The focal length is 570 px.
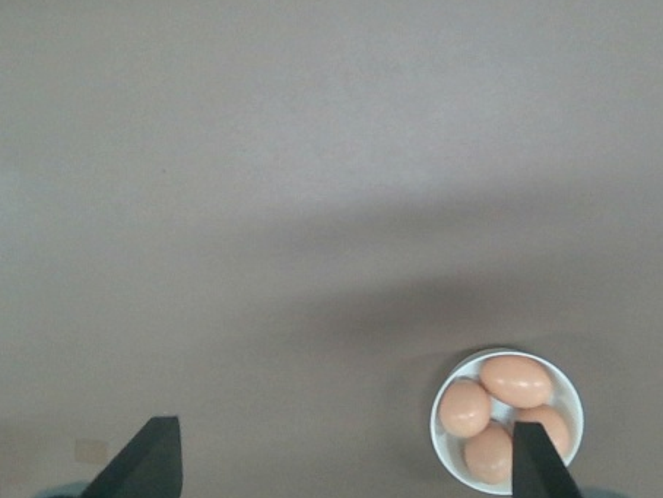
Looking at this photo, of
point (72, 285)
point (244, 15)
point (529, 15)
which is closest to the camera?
point (529, 15)

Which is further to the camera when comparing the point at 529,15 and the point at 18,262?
the point at 18,262

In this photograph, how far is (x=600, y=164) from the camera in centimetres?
44.4

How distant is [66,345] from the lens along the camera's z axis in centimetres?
52.5

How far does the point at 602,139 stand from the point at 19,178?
49.4 cm

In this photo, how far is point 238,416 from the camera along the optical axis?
515 mm

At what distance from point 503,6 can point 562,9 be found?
0.159ft

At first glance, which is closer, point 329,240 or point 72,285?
point 329,240

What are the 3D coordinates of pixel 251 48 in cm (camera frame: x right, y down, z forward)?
(-6.5, -16.5, 46.7)

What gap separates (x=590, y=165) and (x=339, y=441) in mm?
322

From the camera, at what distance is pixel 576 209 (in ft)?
1.48

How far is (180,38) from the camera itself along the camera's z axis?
47.4 centimetres

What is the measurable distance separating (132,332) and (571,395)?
37.5 cm

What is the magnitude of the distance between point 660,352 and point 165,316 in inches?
16.89

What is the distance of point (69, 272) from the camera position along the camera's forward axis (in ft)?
1.69

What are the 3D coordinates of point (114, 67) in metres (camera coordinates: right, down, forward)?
(-0.180, -0.151, 0.484)

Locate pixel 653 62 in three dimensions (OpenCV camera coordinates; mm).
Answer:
(261, -152, 427)

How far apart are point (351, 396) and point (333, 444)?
0.05 m

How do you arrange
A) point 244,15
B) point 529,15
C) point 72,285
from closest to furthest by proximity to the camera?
point 529,15, point 244,15, point 72,285

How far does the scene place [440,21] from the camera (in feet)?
1.46

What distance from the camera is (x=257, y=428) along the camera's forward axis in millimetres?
515

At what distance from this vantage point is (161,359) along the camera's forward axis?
51.6cm
